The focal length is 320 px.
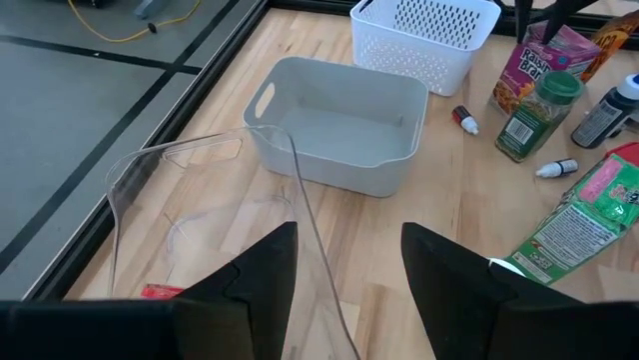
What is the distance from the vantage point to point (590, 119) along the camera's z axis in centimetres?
40.8

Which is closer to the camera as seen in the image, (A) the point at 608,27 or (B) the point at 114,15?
(A) the point at 608,27

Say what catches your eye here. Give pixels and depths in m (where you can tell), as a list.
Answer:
- white basket (425, 37)
- grey bin (339, 122): 0.459 m

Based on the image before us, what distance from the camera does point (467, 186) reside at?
1.301 ft

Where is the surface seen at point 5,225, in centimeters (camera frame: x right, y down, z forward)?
(-134.1, 18.0, 135.7)

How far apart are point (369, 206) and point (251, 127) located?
0.165 metres

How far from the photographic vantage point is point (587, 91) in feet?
1.626

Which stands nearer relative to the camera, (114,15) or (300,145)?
(300,145)

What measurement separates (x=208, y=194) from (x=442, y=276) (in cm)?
36.3

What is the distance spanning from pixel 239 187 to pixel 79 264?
0.184m

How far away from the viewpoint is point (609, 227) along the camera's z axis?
0.231 meters

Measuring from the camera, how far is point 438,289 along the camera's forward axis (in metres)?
0.079

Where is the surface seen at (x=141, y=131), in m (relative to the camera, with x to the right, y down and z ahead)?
(-0.936, -0.266, 1.662)

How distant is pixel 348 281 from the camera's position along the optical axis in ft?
1.088

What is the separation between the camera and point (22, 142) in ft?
5.369

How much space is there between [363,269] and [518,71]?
31.9 cm

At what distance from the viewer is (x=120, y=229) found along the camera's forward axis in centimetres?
37.0

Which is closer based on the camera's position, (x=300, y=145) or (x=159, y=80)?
(x=300, y=145)
